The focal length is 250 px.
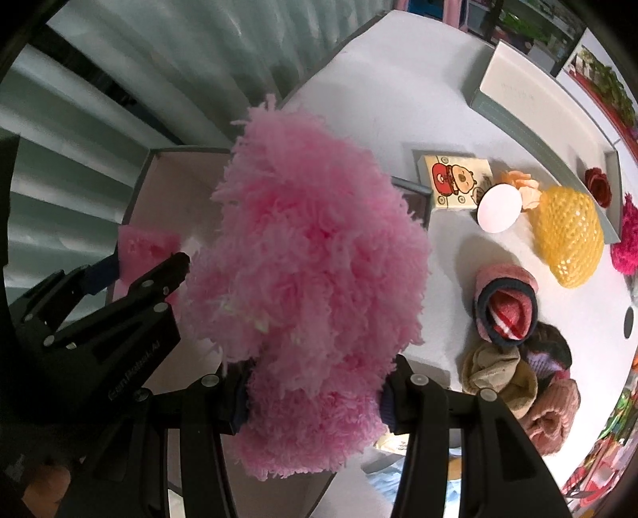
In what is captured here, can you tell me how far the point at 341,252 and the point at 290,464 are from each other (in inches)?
3.15

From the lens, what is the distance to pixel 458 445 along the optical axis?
17.7 centimetres

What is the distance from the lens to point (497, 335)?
0.15m

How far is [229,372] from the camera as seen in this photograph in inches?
3.10

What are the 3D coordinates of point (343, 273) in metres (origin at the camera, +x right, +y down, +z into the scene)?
(0.009, 0.000, 0.069)

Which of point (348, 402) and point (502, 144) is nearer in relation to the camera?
point (348, 402)

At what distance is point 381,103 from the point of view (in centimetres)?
22.0

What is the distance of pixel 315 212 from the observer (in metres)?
0.07

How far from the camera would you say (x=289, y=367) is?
6.8cm

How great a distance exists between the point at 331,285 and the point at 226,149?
0.12m

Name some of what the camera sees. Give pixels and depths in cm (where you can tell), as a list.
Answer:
- white worktop (399, 92): 21.7 cm
- yellow knitted hat (568, 239)
- shallow grey tray (530, 100)
- fluffy pink duster (307, 271): 6.9 cm
- cartoon card (459, 181): 17.9 cm

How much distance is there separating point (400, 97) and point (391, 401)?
295 millimetres

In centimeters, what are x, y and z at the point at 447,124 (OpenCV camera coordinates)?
(14.9, -16.3, 20.5)

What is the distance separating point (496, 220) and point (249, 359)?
232 millimetres

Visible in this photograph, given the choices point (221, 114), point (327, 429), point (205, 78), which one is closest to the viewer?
point (327, 429)

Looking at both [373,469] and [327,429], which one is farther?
[373,469]

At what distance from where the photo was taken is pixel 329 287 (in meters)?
0.07

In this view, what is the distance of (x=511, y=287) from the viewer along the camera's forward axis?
0.14m
